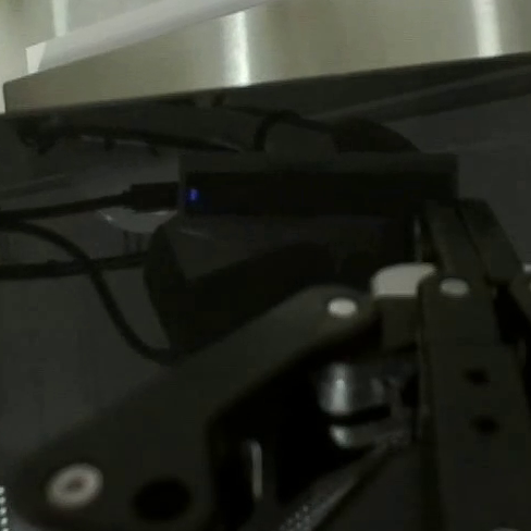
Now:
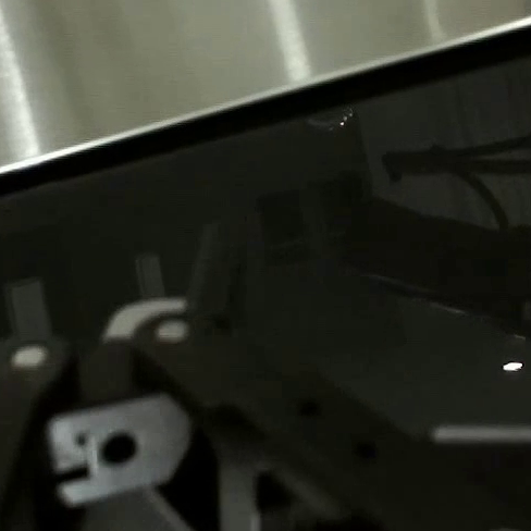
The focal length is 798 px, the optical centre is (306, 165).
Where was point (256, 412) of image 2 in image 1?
on the gripper
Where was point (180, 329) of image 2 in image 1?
on the gripper
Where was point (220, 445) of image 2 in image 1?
on the gripper
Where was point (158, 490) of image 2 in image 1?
on the gripper
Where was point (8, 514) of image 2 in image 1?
on the gripper
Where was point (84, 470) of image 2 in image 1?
on the gripper
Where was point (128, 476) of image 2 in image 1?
on the gripper
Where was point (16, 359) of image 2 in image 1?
on the gripper
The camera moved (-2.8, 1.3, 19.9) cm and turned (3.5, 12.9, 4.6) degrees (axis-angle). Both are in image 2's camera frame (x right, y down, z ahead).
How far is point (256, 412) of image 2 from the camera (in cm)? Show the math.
In image 1: it moves with the camera, so can't triangulate
Estimated depth ≈ 9.0 cm
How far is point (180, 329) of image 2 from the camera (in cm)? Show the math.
In image 1: it moves with the camera, so can't triangulate
Estimated depth ≈ 11.5 cm
